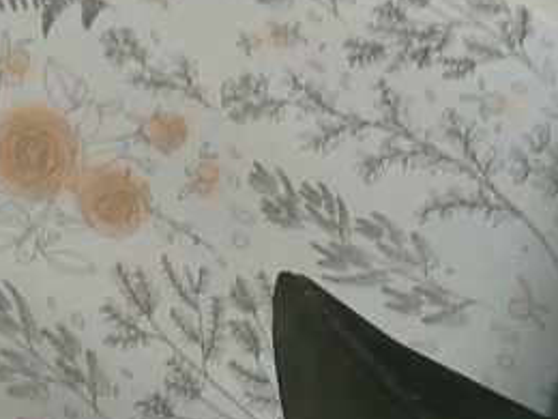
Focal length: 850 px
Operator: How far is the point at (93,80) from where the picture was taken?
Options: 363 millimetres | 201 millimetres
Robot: 363 millimetres
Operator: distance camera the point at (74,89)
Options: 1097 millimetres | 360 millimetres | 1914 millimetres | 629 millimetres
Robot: 360 millimetres
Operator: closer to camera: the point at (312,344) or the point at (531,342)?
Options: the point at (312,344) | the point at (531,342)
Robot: the point at (312,344)
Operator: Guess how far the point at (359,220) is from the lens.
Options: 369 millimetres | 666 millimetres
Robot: 369 millimetres
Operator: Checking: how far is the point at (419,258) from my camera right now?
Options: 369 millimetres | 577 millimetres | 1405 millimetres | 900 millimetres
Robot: 369 millimetres
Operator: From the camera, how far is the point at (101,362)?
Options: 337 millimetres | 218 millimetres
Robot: 337 millimetres
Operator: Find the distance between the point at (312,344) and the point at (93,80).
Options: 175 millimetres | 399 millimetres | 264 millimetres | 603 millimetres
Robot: 264 millimetres
